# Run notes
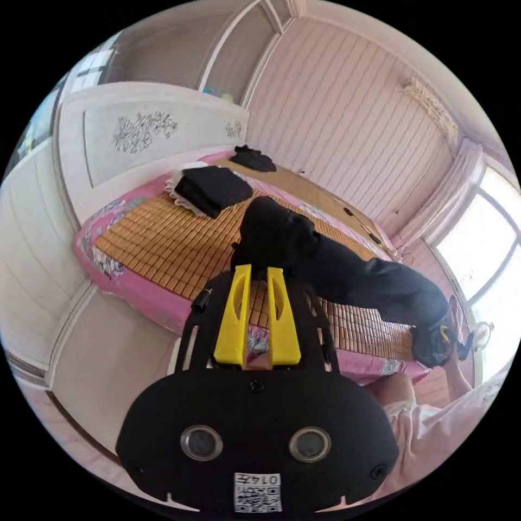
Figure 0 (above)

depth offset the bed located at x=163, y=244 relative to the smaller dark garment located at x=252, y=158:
-3.0 ft
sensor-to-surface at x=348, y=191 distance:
6.1 ft
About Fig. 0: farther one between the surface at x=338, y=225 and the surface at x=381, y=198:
the surface at x=381, y=198
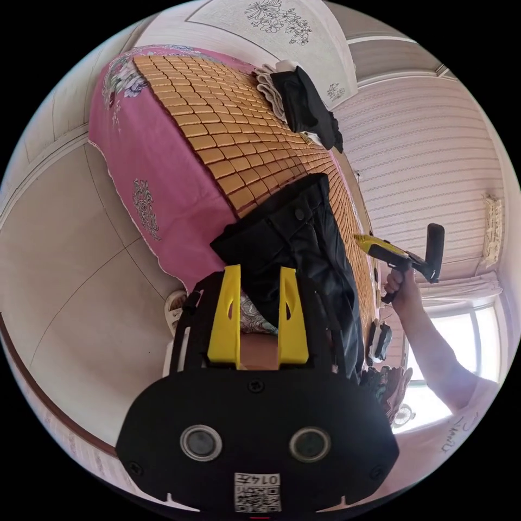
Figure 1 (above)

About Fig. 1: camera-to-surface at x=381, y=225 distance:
5.7 ft
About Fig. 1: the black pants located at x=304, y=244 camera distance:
0.8 ft
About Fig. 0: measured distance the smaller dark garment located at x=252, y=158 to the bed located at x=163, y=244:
4.7 ft
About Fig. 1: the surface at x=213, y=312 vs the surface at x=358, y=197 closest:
the surface at x=213, y=312
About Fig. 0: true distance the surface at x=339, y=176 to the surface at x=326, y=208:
3.1 ft
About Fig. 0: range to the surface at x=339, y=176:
5.8 ft
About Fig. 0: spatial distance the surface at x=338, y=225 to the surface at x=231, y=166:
3.5 ft
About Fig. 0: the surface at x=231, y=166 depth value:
3.9 ft
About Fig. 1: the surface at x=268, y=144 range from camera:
0.9 ft
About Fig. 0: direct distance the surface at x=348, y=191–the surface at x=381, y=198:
1.8 ft
